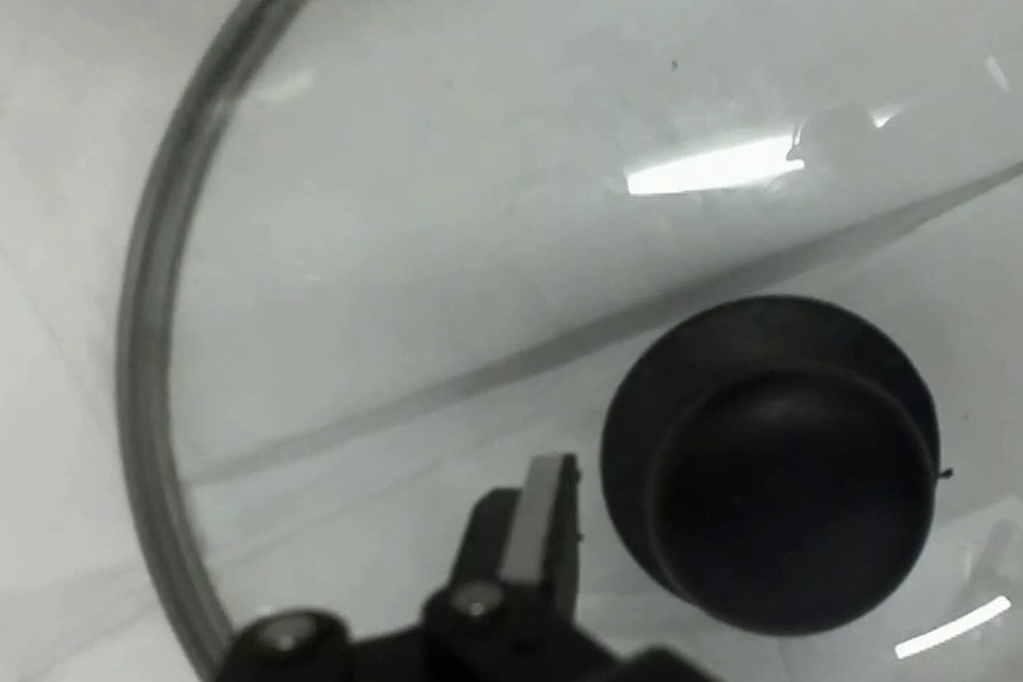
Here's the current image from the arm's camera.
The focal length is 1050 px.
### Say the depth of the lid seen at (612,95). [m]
Around 0.208 meters.

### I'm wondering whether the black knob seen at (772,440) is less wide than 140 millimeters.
yes

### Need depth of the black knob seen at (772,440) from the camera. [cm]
Roughly 17.0 centimeters from the viewpoint.

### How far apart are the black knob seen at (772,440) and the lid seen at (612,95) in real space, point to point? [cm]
approx 8.1 centimeters

